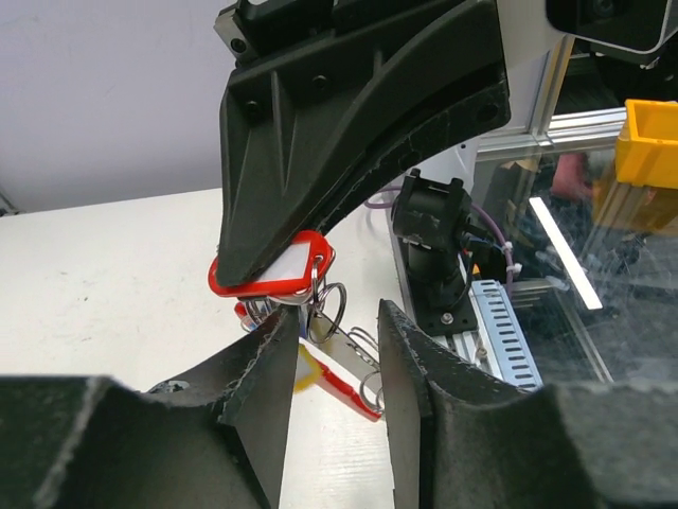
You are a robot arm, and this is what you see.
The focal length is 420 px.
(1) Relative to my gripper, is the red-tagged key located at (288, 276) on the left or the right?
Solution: I'd say left.
